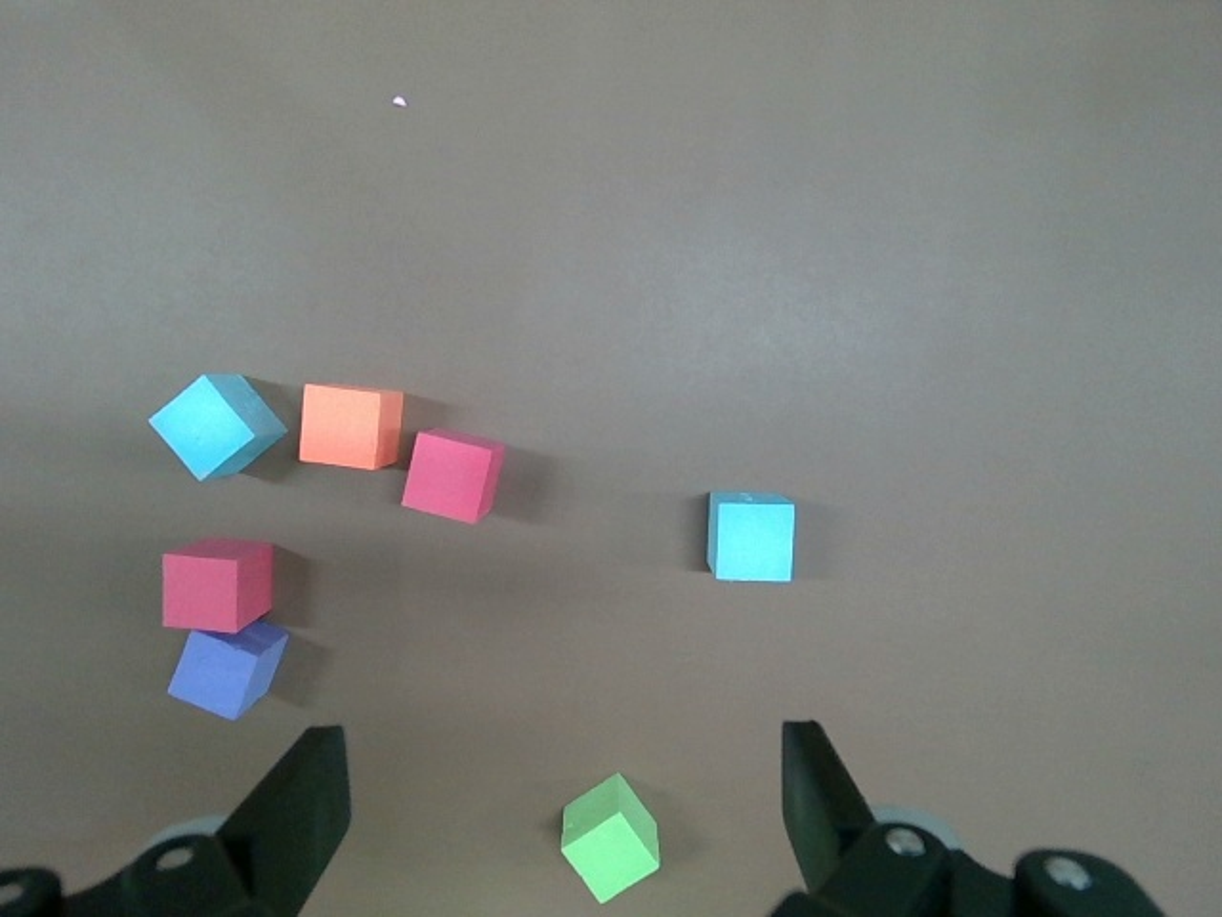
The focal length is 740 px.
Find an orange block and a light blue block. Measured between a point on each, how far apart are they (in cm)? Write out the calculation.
Orange block: pixel (350, 425), depth ~ 55.8 cm
Light blue block: pixel (218, 425), depth ~ 56.4 cm
Offset across the image ~ 10.4 cm
Depth offset = 56.4 - 55.8 = 0.6 cm
Straight-line distance = sqrt(offset across the image**2 + depth offset**2) = sqrt(10.4**2 + 0.6**2) = 10.4 cm
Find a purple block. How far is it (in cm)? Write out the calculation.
Position in the image: (226, 669)
Edge pixels: (186, 647), (272, 680)
Size in pixels = sqrt((272 - 186)**2 + (680 - 647)**2) = 92 px
Physical size ~ 7.3 cm
Depth = focal length * physical size / size in pixels = 740 * 7.3 / 92 = 58.7 cm
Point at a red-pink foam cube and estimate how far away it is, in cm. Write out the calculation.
Position in the image: (218, 577)
Edge pixels: (217, 539), (217, 631)
Size in pixels = 631 - 539 = 92 px
Physical size ~ 7.8 cm
Depth = focal length * physical size / size in pixels = 740 * 7.8 / 92 = 62.7 cm
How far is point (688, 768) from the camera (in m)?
0.653
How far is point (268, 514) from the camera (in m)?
0.632
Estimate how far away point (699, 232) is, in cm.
59.7
